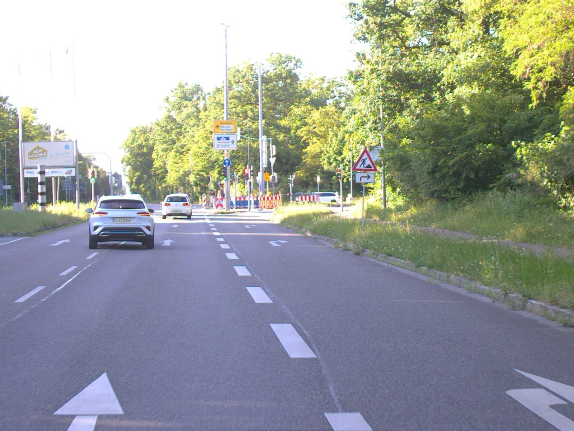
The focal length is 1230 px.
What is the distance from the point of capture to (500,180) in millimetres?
50478

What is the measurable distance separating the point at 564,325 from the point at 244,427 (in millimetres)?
7735

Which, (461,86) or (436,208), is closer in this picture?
(436,208)

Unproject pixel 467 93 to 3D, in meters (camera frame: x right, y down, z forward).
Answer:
(8.12, -5.42, 55.07)

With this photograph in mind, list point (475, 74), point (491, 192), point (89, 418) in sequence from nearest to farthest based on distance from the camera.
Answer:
point (89, 418) → point (491, 192) → point (475, 74)

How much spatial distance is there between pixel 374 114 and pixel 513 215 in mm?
23392

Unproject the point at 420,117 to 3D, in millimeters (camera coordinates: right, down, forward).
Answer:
(6151, -4434, 56343)

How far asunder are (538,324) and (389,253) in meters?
15.5

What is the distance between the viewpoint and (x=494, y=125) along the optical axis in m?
49.8

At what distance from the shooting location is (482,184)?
51041 mm

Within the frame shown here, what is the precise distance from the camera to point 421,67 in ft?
196

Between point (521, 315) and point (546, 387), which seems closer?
point (546, 387)

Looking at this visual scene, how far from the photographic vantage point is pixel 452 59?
59744 mm

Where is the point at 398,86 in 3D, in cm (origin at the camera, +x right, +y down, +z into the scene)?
(547, -625, 6007)

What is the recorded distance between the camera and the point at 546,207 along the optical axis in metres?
38.4

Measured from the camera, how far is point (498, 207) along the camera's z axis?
41968 mm

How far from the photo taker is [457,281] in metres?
21.6

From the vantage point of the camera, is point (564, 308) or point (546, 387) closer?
point (546, 387)

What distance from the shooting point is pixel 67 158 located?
73.7 m

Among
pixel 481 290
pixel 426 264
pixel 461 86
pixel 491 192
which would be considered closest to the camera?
pixel 481 290

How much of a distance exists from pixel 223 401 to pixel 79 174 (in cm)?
6587

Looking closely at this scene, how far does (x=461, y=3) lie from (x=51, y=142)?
28.1m

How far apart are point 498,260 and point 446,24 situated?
39990 mm
